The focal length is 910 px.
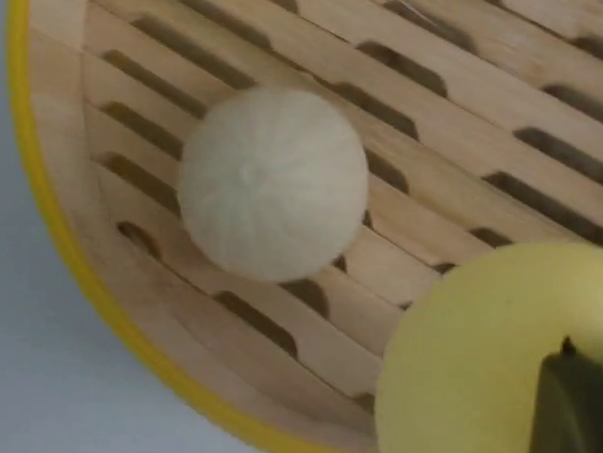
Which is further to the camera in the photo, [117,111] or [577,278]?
[117,111]

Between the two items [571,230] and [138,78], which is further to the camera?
[138,78]

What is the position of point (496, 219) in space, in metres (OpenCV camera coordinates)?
(0.053, -0.002, 0.255)

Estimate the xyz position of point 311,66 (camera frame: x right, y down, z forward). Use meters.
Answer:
(0.003, -0.048, 0.273)

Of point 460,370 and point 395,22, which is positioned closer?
point 460,370

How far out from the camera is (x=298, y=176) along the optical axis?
0.237 metres

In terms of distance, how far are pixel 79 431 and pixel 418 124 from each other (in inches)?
6.42

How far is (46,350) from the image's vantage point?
328 millimetres

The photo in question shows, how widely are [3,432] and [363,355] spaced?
0.496 feet

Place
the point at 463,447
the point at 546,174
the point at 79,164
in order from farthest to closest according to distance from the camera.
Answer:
the point at 79,164
the point at 546,174
the point at 463,447

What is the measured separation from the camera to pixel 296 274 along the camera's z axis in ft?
0.810

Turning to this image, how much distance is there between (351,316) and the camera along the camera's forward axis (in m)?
0.261

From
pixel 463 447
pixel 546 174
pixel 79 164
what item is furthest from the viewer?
pixel 79 164

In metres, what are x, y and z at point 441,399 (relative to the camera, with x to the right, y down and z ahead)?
(0.019, 0.023, 0.124)

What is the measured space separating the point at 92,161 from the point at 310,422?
0.347ft

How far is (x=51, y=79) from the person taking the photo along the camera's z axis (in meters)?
0.272

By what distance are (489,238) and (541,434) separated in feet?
0.499

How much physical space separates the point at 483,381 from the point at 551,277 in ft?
0.056

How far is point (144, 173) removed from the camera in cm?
27.9

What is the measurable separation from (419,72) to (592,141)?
5.1cm

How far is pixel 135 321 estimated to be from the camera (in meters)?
0.246

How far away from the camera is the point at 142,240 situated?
27.4 centimetres

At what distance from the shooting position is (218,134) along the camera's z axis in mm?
240
